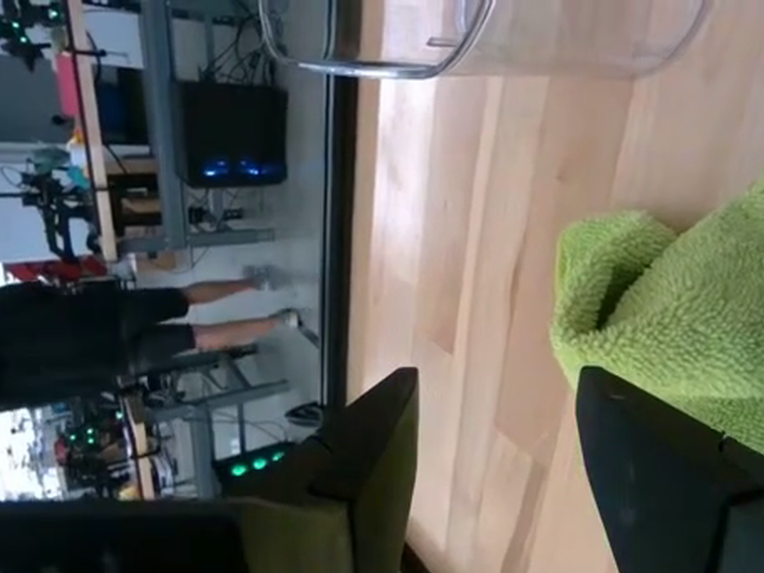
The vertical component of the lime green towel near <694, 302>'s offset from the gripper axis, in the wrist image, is 0.5 centimeters up.
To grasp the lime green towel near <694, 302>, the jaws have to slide right.
